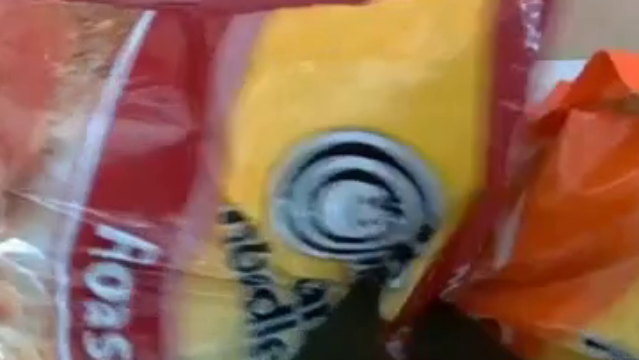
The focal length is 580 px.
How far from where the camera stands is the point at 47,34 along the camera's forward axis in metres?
0.077

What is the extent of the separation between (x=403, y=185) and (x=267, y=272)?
0.94 inches

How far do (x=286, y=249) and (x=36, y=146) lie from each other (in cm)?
3.7

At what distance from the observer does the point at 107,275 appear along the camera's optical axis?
3.35 inches

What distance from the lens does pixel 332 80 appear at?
7.0 centimetres

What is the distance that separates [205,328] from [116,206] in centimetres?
2.3

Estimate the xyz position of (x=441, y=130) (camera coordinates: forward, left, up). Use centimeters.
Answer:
(7.0, -1.5, 0.6)

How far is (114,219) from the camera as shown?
8.1cm

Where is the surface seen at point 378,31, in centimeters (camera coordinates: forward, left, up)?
(6.8, -0.7, 1.7)

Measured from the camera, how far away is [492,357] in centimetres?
7.2

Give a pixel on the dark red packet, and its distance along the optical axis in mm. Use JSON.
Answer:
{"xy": [169, 176], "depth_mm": 79}

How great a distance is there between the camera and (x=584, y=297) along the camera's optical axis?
0.229 feet

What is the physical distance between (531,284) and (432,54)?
33 mm

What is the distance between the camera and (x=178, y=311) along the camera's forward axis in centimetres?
8.6

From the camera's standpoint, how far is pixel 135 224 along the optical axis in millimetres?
81
